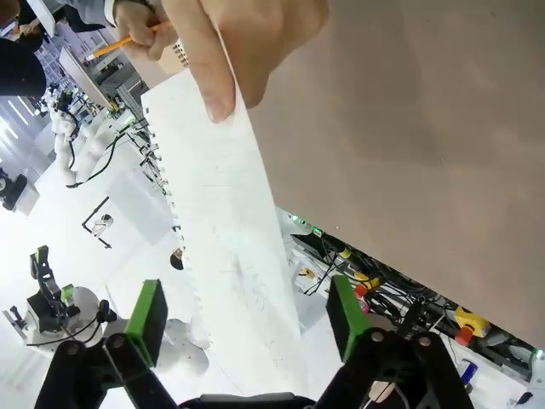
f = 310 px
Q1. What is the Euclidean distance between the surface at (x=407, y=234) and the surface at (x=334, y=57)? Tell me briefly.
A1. About 23.2 centimeters apart.

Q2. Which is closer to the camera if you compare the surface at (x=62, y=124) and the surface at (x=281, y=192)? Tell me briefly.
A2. The surface at (x=281, y=192), it seems.

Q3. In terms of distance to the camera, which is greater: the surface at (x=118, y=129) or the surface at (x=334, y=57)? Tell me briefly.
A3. I think the surface at (x=118, y=129).

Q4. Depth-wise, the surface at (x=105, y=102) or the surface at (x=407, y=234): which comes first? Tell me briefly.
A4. The surface at (x=407, y=234) sits closer.

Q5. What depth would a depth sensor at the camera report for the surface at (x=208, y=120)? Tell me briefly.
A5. That's 15.1 centimeters.

